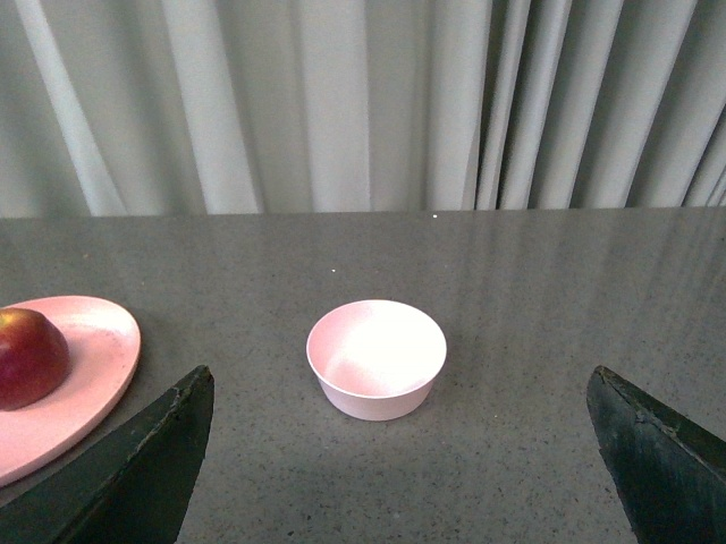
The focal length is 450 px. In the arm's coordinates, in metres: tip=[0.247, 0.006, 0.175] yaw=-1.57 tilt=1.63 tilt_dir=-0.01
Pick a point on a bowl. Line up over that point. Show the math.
Bowl: at (377, 351)
Where the gripper would land: below the image
Offset right in the image ≈ 0.001 m
Offset up in the image ≈ 0.290 m
Image right, in the arm's axes = (cos(yaw), sin(yaw)) = (cos(-1.57), sin(-1.57)) = (0.001, -1.000)
Image up, in the arm's axes = (-sin(yaw), cos(yaw)) = (1.000, 0.001)
Move = offset right × image right + offset up × image up = 0.001 × (0.001, -1.000) + 0.290 × (1.000, 0.001) = (0.290, -0.001) m
Goal = tip + move = (0.247, 0.006) + (0.290, -0.001) = (0.537, 0.005) m
Length of the move = √(0.290² + (-0.001)²) = 0.290 m
Already lined up (within 0.02 m)? 0.290 ≥ 0.02, so no
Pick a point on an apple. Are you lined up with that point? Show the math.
Apple: at (34, 348)
Where the gripper would land: below the image
Offset right in the image ≈ -0.292 m
Offset up in the image ≈ 0.235 m
Image right, in the arm's axes = (cos(yaw), sin(yaw)) = (cos(-1.57), sin(-1.57)) = (0.001, -1.000)
Image up, in the arm's axes = (-sin(yaw), cos(yaw)) = (1.000, 0.001)
Move = offset right × image right + offset up × image up = -0.292 × (0.001, -1.000) + 0.235 × (1.000, 0.001) = (0.235, 0.292) m
Goal = tip + move = (0.247, 0.006) + (0.235, 0.292) = (0.482, 0.298) m
Length of the move = √(0.235² + 0.292²) = 0.375 m
Lined up (within 0.02 m)? 0.375 ≥ 0.02, so no
